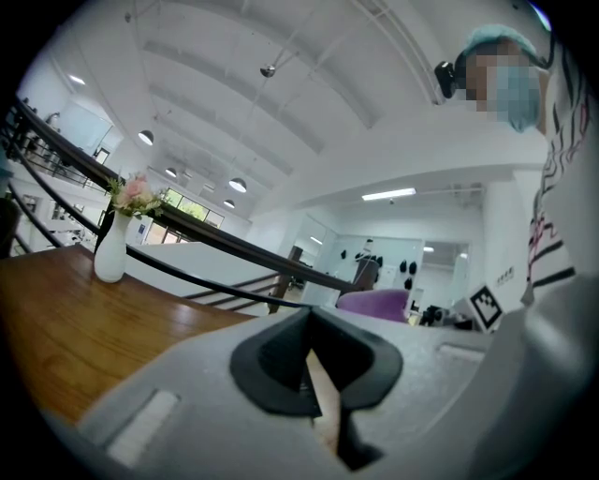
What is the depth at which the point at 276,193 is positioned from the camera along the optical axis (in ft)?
14.857

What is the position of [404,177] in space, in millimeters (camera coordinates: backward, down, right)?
(-1327, -707, 1160)

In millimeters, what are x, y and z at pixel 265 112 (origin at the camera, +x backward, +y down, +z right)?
(-2622, -3002, -882)

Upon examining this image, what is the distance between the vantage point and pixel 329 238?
4629mm

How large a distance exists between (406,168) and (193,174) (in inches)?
271.28

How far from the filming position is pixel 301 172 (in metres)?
3.688

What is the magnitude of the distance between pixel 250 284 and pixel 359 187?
2161mm

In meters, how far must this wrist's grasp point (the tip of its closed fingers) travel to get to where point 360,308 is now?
0.119

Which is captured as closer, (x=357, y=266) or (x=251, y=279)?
(x=251, y=279)

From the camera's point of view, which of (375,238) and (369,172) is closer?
(369,172)

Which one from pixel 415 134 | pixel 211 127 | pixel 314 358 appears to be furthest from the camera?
pixel 211 127

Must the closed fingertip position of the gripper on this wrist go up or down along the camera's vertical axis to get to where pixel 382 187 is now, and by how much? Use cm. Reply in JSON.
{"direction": "up", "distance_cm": 73.8}

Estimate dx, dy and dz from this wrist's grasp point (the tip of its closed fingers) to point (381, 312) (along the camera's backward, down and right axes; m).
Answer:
(-0.069, 0.054, 0.107)

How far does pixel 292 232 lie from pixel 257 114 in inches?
124.25

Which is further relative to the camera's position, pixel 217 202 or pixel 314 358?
pixel 217 202

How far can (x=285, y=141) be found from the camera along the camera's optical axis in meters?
3.319

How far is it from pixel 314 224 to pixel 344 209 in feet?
4.102

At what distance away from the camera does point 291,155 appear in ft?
12.246

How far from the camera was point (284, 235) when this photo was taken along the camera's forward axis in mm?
3568

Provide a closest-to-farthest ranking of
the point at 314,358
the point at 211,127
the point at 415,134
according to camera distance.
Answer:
1. the point at 314,358
2. the point at 415,134
3. the point at 211,127

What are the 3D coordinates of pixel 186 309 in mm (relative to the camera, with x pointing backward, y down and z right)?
(-417, 267, -442)

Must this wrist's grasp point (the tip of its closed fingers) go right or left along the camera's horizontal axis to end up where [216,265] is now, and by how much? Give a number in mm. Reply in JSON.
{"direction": "left", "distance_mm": 1218}

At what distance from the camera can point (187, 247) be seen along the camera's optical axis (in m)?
1.578

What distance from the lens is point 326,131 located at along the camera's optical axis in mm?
2833

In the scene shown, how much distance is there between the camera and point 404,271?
2.725 m

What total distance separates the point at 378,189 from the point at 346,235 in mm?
2826

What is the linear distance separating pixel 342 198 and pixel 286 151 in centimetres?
255.2
